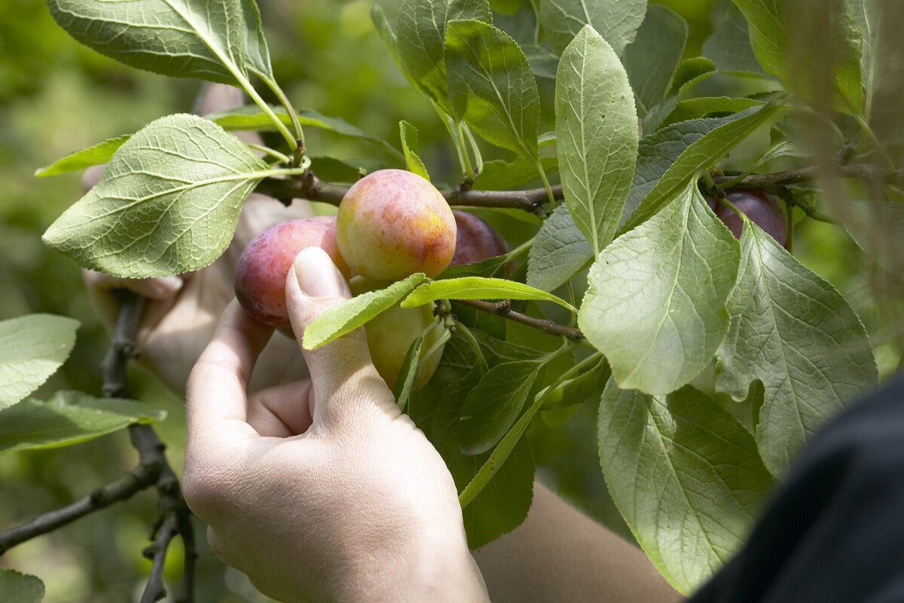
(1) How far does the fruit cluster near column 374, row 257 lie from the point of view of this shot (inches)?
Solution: 16.5
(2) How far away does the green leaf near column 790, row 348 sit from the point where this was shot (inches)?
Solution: 15.1
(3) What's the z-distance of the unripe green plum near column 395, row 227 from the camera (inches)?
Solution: 16.1
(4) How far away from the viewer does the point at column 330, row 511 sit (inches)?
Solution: 15.6
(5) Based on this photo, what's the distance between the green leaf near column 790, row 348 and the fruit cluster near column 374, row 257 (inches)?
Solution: 5.5
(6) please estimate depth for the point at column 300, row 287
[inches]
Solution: 16.6
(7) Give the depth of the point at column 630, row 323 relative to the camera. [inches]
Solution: 13.9
